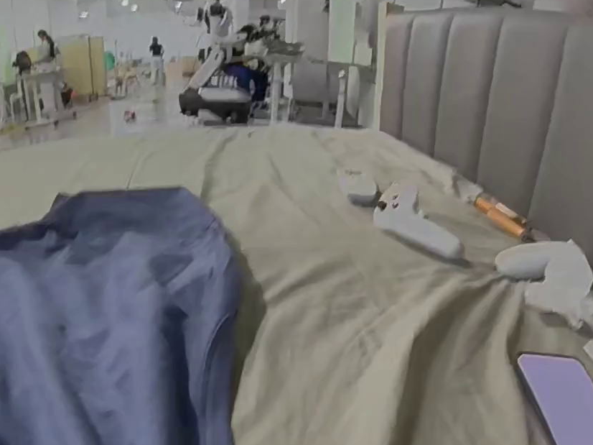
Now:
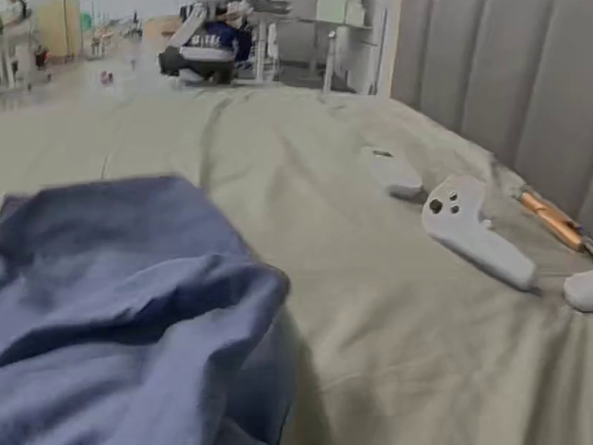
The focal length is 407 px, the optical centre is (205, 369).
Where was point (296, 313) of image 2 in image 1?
[256, 269]
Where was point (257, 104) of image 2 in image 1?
[258, 139]
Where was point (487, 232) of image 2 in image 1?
[422, 220]
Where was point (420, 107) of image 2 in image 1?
[401, 136]
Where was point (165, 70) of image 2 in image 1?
[184, 110]
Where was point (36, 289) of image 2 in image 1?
[78, 254]
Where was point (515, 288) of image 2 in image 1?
[444, 260]
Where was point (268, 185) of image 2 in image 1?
[252, 197]
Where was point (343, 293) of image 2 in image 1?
[295, 260]
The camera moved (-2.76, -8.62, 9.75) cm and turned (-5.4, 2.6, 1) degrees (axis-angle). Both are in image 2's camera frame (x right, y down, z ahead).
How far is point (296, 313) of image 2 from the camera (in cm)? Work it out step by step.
Same point in image 1: (256, 269)
Lens distortion: small
Corrected for the turn = (256, 269) rotated by (5.4, -2.6, -1) degrees = (236, 227)
Disparity in y = 227 - 313 = -86 px
Pixels from centre = 227 - 369 = -142 px
Depth = (focal length * move down - pixels from centre * move ahead) / disparity = (407 * (-8.62) - (-142) * 9.75) / (-86) = (-3508.34 - (-1384.5)) / (-86) = -2123.84 / (-86) = 24.7 cm
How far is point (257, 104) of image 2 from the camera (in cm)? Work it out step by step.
Same point in image 1: (258, 139)
Lens distortion: too large to triangulate
Depth by eye ~ 64.2 cm
